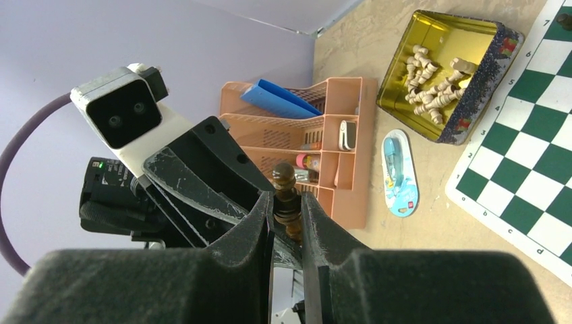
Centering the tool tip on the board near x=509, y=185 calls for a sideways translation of 0.290 m to the right.
